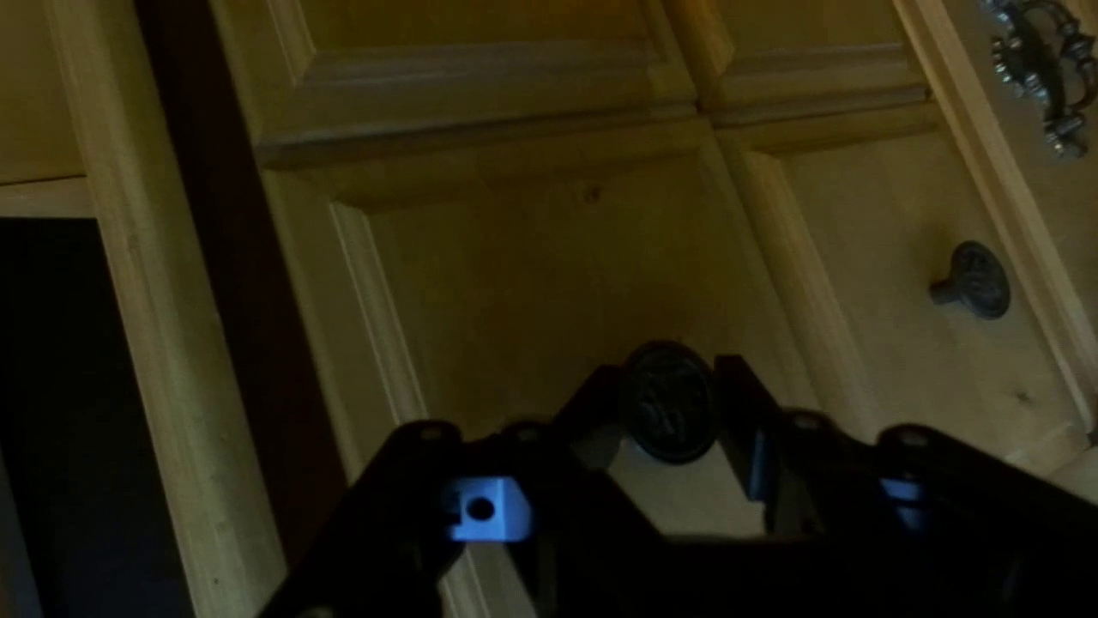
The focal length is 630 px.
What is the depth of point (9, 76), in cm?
31.4
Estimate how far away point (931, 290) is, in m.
0.246
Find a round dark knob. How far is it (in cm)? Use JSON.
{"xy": [978, 284], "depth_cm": 23.4}
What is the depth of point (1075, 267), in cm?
28.8
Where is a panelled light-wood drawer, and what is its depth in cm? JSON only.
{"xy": [352, 69], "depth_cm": 16.4}
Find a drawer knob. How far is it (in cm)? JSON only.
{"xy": [1027, 61], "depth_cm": 31.4}
